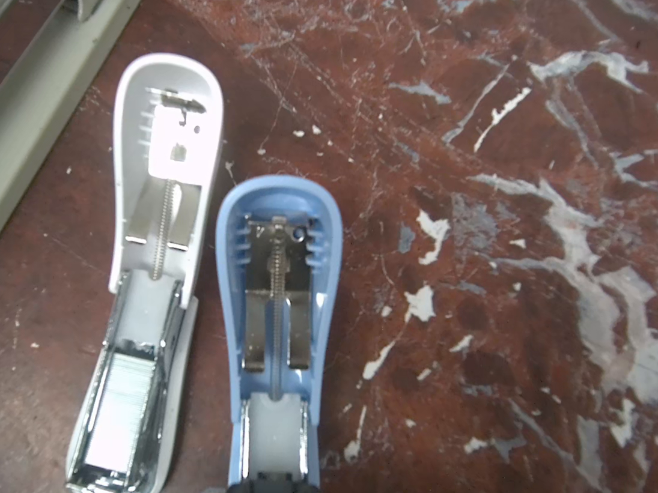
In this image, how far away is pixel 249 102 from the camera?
0.14 meters

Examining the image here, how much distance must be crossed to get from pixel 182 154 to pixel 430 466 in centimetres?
10.8

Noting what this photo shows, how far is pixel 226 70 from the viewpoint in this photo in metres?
0.15

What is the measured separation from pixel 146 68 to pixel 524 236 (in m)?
0.12

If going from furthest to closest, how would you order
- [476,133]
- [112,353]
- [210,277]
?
[476,133] → [210,277] → [112,353]

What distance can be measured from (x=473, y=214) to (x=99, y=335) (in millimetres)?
126

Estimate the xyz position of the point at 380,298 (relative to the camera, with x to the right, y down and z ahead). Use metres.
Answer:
(0.015, 0.016, 0.132)

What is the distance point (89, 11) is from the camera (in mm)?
136

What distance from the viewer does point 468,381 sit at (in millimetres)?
128

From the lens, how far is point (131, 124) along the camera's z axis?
0.10 meters

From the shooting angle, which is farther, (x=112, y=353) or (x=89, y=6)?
(x=89, y=6)

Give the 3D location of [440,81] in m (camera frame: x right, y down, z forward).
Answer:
(0.038, -0.055, 0.158)

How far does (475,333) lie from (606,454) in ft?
0.15

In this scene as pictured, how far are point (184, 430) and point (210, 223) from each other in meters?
0.06

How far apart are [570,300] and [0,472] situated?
179 millimetres

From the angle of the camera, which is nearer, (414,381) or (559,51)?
(414,381)

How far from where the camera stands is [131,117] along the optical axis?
9.9 centimetres

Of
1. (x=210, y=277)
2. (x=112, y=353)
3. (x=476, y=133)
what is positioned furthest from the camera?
(x=476, y=133)

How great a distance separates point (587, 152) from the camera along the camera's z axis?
0.514 feet

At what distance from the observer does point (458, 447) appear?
12.2cm

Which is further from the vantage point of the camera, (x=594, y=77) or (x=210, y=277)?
(x=594, y=77)

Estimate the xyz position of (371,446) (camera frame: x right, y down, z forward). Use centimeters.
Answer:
(1.1, 5.5, 11.9)

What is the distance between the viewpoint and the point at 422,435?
0.12 metres
